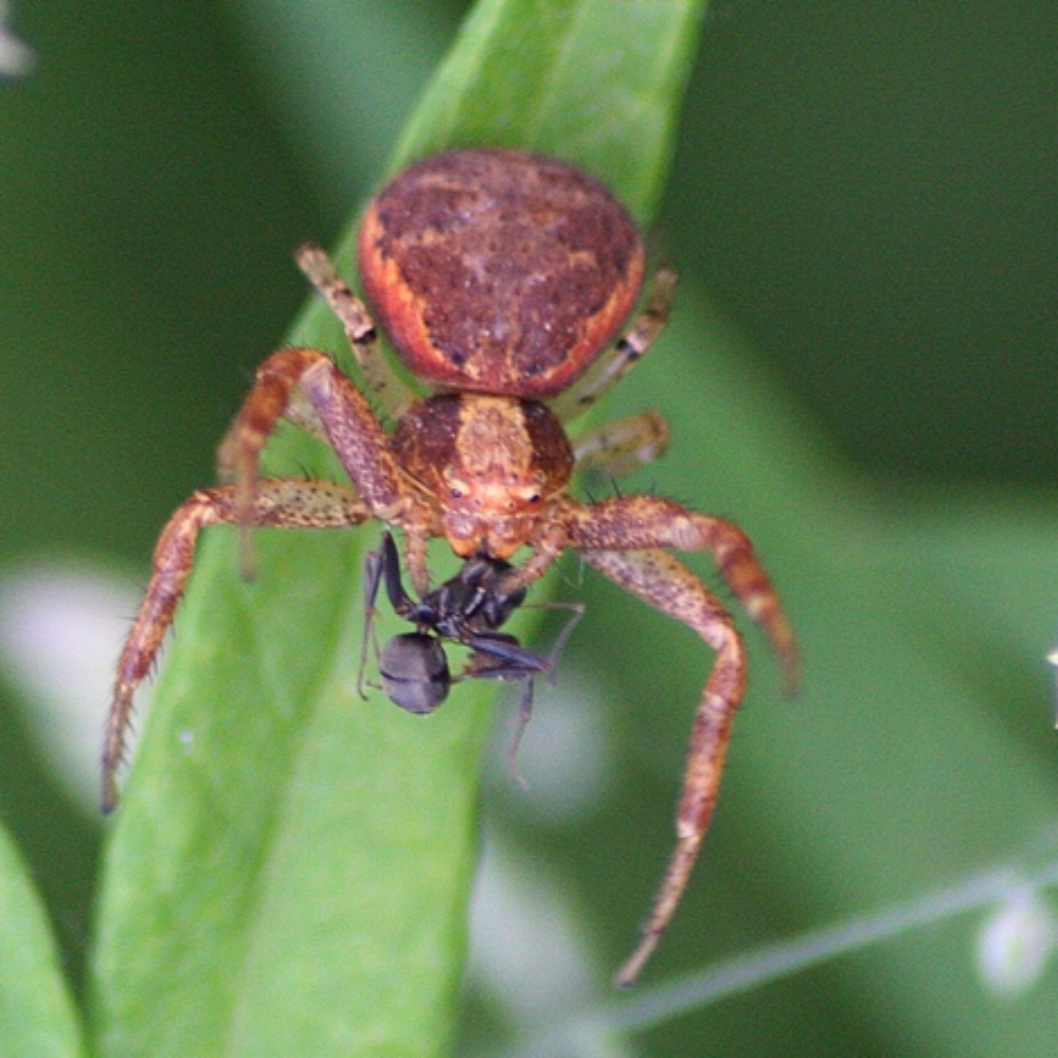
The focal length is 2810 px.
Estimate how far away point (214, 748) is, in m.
0.046
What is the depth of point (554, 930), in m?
0.062
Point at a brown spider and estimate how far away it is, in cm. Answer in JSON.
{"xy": [482, 433], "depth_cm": 5.3}
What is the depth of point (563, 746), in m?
0.064
